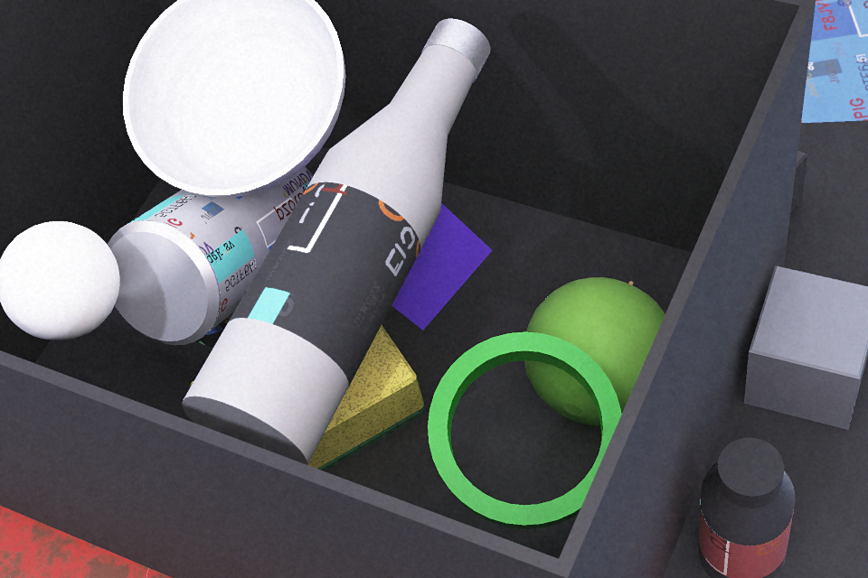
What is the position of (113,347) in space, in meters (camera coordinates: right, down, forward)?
(-0.193, 0.035, 0.856)

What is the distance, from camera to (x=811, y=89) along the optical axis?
5.508 feet

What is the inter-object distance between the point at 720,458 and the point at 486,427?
0.168 metres

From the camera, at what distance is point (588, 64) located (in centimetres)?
74.1

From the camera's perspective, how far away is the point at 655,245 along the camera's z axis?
2.770 feet

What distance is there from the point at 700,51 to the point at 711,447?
0.211 m

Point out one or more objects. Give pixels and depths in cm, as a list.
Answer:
- can (197,257): 67.4 cm

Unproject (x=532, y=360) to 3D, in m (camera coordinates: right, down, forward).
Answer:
(0.050, 0.037, 0.725)

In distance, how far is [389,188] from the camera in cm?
63.3

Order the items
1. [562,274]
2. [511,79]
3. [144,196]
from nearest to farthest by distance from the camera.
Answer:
[511,79] < [562,274] < [144,196]

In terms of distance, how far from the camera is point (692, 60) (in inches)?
27.73

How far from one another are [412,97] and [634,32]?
0.121 meters

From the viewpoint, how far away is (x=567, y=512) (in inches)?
26.82

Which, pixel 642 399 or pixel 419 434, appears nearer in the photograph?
pixel 642 399

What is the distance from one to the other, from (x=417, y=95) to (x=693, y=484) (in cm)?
24.9

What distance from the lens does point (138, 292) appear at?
694 mm

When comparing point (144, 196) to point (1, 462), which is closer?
point (1, 462)

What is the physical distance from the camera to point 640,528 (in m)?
0.622
